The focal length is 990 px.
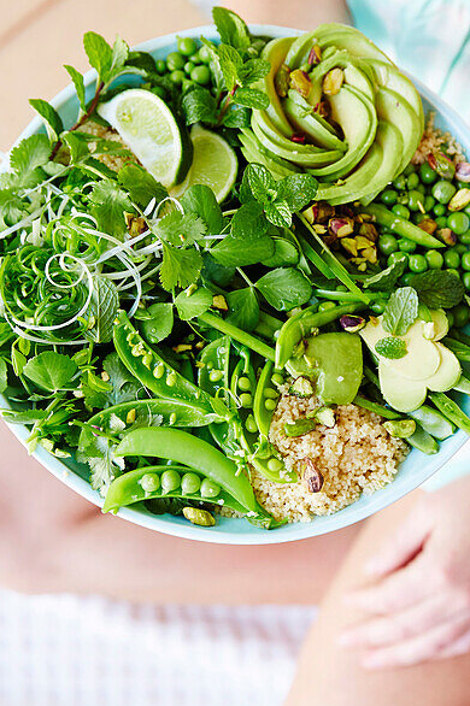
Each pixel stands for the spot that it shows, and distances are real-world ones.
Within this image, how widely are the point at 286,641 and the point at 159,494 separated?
61 cm

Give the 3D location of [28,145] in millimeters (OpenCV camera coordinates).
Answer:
(-120, -121, 587)

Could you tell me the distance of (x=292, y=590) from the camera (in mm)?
1061

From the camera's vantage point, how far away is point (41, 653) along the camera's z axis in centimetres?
114

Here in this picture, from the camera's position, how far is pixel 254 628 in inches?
44.5

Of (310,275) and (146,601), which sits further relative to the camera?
(146,601)

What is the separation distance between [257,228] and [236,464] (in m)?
0.14

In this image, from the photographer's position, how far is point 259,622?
1.13 metres

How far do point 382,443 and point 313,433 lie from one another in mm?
47

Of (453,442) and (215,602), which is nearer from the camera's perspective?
(453,442)

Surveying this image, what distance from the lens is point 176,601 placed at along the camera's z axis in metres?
1.09

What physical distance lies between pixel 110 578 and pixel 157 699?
6.6 inches

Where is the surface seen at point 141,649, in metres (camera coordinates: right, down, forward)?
(-0.10, 0.33, 1.13)

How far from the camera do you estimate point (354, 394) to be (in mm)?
565

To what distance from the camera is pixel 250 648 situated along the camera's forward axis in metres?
1.11

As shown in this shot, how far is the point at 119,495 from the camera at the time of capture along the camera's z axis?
57 centimetres

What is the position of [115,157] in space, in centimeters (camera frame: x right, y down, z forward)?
(-7, -12, 59)

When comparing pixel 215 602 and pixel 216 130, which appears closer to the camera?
pixel 216 130

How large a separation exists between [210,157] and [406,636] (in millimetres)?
490

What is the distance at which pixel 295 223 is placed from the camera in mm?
566

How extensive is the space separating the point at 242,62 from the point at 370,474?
0.25 metres
